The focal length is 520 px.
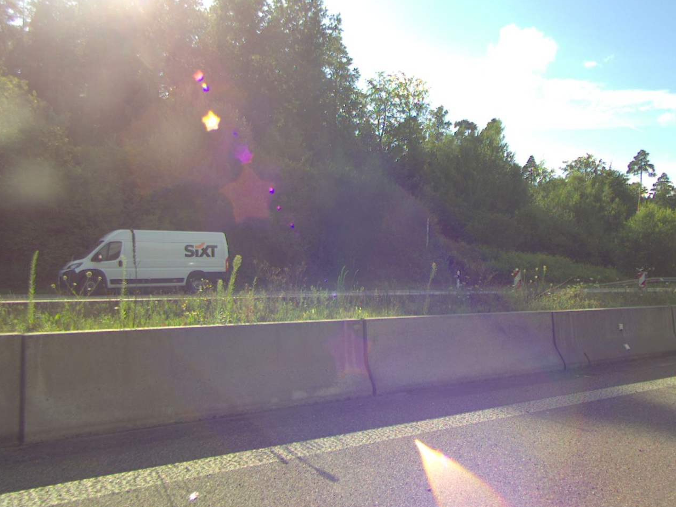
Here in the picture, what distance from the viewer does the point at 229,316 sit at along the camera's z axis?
5963 mm

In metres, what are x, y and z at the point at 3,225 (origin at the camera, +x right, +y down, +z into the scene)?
(-14.98, -1.18, 22.76)

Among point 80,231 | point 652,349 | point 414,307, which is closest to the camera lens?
point 414,307

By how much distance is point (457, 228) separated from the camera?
55177mm

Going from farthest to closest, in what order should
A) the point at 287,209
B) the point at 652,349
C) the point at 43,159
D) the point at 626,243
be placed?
the point at 626,243 > the point at 287,209 > the point at 43,159 > the point at 652,349

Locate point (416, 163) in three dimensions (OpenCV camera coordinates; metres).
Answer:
(9.46, -10.62, 64.59)

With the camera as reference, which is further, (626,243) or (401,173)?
(401,173)

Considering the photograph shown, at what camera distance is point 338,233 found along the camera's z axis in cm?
3275

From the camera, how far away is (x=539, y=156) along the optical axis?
73.3 meters

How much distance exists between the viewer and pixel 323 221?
3247cm

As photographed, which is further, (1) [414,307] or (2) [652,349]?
(2) [652,349]

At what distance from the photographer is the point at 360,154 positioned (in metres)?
62.2

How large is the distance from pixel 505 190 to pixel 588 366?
63650mm

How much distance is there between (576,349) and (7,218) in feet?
76.9

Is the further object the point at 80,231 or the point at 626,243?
the point at 626,243

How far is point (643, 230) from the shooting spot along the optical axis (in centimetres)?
5082

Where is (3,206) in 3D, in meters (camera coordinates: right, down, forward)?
(-14.98, -2.02, 22.76)

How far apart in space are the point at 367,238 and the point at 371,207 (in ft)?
6.64

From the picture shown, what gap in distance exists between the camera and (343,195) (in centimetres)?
3373

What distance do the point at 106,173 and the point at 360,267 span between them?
15.5 m

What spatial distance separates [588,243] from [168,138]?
59.1 meters

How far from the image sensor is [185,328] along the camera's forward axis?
16.5 feet

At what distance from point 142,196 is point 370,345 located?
22608 mm
